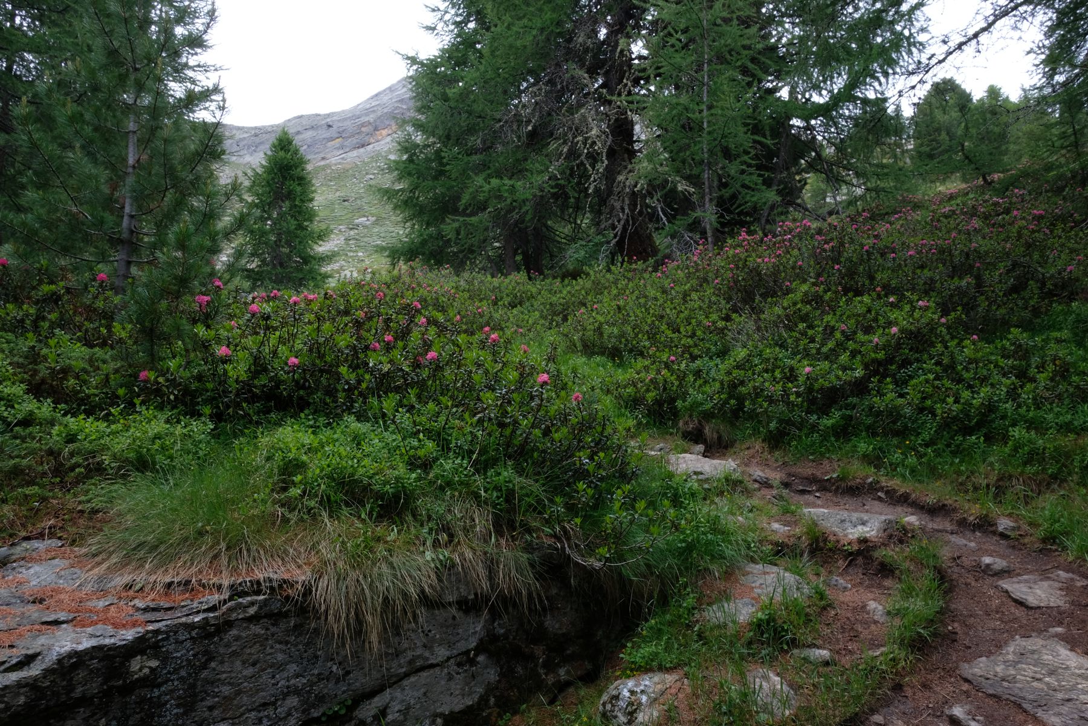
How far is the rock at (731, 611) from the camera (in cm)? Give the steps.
Opposite edges: (703, 614), (759, 606)
Real span ≈ 31.6 cm
Span in pixels = √((759 − 703)² + (614 − 606)²) = 57 px
Focal length ≈ 540 px
Distance = focal length × real span / span in pixels = 540 × 31.6 / 57 = 299.4 cm
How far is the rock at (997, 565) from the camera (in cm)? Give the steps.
Opposite edges: (978, 564), (1012, 568)
Real span ≈ 21.4 cm
Span in pixels = √((1012 − 978)² + (568 − 564)²) = 34 px
Distance = focal length × real span / span in pixels = 540 × 21.4 / 34 = 339.9 cm
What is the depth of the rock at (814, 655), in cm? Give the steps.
Opposite edges: (792, 655), (832, 656)
Real span ≈ 20.2 cm
Span in pixels = √((832 − 792)² + (656 − 655)²) = 40 px
Distance = focal length × real span / span in pixels = 540 × 20.2 / 40 = 272.7 cm
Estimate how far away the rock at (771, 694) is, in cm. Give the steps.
Opposite edges: (759, 668), (779, 719)
Real span ≈ 25.1 cm
Span in pixels = √((779 − 759)² + (719 − 668)²) = 55 px
Distance = focal length × real span / span in pixels = 540 × 25.1 / 55 = 246.4 cm
